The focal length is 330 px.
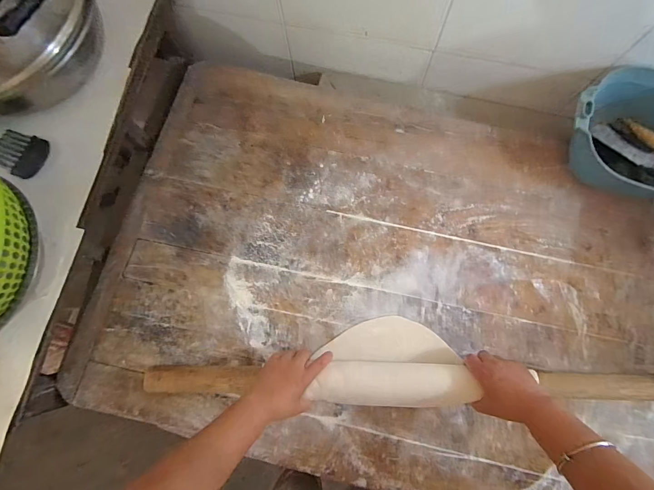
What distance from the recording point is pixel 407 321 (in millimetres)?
623

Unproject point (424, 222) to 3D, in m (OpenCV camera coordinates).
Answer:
(0.202, -0.046, 0.677)

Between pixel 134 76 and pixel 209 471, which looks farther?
pixel 134 76

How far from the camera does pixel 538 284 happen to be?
0.634 meters

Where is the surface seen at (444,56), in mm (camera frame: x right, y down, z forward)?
(253, -408, 708)

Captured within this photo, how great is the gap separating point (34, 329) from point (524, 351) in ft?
2.752

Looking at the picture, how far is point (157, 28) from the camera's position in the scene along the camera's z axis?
0.672 meters

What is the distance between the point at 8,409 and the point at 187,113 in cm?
61.7

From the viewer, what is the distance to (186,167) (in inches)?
27.21

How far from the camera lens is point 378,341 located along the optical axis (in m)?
0.616

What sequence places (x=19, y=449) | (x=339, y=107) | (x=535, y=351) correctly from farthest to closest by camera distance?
(x=19, y=449) > (x=339, y=107) > (x=535, y=351)

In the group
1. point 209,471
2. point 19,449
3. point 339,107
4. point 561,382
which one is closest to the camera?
point 209,471

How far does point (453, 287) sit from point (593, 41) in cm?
55.4

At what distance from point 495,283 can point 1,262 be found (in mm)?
767

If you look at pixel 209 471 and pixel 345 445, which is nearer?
pixel 209 471

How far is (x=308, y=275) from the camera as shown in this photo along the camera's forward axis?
2.123 feet

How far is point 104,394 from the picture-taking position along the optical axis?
24.19 inches

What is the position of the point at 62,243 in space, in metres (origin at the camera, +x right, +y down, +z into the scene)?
(-0.437, -0.002, 0.542)

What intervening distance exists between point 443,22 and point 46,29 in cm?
67.3

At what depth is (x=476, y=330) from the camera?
0.625 metres

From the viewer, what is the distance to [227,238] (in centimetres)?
66.6

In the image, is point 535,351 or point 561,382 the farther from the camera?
point 535,351

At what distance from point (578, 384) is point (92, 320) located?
889mm
